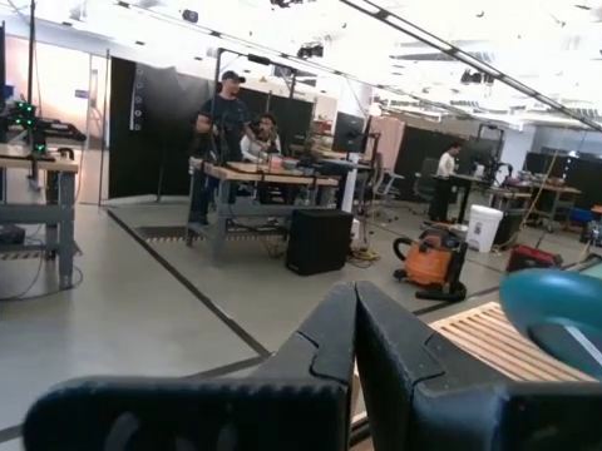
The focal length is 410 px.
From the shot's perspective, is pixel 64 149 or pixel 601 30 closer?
pixel 64 149

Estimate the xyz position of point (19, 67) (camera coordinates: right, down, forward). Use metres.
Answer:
(-2.934, -1.656, 4.362)

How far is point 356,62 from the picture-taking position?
17.754 feet

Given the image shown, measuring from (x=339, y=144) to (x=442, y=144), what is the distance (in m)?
1.559

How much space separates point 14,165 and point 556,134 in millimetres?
5799

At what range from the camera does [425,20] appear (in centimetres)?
435.9

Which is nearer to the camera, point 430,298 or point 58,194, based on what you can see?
point 58,194

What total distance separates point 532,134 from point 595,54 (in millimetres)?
1151

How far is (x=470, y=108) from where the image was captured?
544.0 centimetres

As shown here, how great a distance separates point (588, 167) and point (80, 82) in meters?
6.495

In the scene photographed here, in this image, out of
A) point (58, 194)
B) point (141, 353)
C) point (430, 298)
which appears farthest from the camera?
point (430, 298)

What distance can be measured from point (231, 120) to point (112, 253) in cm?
161.7

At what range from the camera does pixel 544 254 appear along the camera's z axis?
166.69 inches

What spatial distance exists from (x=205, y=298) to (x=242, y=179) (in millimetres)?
1101

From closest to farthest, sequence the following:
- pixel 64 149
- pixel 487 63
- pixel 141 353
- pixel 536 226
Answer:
pixel 141 353 < pixel 64 149 < pixel 487 63 < pixel 536 226

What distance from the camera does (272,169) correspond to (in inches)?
149.19

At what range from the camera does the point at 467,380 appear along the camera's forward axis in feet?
0.188

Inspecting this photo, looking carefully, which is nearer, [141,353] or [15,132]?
[141,353]

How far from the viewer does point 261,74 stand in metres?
5.160

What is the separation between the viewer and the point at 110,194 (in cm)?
548.7

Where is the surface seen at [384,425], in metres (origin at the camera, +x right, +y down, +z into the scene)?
(0.016, 0.038, 0.075)

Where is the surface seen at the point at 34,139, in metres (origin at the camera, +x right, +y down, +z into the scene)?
(-1.834, -0.592, 2.875)

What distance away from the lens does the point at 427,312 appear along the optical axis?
10.957ft

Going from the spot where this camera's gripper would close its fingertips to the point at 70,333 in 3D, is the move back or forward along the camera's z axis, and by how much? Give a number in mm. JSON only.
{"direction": "forward", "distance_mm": 2238}

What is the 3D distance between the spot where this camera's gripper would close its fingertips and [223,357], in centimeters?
238.3

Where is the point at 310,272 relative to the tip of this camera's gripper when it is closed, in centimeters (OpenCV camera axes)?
(7.9, 43.3, 381.0)

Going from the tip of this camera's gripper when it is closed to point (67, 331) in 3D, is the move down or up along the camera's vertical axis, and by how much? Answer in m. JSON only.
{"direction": "down", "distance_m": 0.584}
